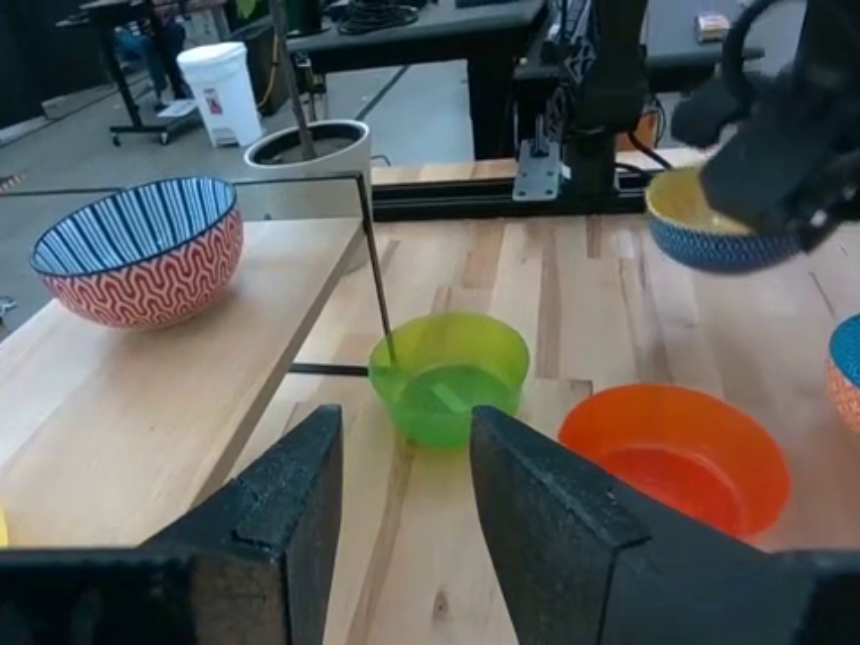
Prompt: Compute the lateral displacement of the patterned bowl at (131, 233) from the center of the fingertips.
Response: That's 158 mm left.

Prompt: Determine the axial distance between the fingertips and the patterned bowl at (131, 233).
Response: The patterned bowl at (131, 233): 282 mm.

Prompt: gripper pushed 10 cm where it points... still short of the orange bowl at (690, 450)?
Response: yes

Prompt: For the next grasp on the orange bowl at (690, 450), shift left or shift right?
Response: Easy: right.

